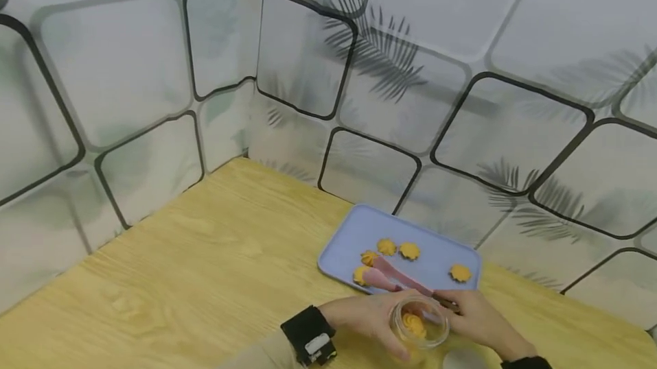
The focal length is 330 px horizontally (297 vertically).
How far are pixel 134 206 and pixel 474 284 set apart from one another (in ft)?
2.082

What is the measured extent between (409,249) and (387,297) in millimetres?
207

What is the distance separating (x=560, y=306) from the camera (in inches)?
24.82

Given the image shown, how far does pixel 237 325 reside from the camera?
49.7 cm

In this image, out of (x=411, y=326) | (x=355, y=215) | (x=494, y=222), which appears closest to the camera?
(x=411, y=326)

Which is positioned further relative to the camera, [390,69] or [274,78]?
[274,78]

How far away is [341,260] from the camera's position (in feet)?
2.007

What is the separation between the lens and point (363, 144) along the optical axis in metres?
0.653

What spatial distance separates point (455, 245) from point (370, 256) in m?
0.205

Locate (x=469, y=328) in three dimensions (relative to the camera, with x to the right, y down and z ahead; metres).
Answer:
(0.203, 0.231, 0.450)

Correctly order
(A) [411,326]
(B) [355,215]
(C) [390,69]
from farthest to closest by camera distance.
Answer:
(B) [355,215]
(C) [390,69]
(A) [411,326]

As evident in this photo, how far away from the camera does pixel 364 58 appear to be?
21.53 inches

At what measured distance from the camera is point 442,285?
23.68 inches

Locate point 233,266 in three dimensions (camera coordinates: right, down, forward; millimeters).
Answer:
(-159, 156, 572)

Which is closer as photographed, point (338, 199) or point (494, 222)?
point (494, 222)

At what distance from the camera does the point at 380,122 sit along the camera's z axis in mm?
607

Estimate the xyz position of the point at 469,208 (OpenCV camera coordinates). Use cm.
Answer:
(28.3, 5.2, 63.2)

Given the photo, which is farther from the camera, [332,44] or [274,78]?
[274,78]

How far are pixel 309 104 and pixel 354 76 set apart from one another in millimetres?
110

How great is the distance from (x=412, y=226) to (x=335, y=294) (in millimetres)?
248

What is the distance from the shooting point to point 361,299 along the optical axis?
0.460 m

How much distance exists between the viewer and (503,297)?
2.081 ft

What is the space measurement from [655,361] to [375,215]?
614 millimetres
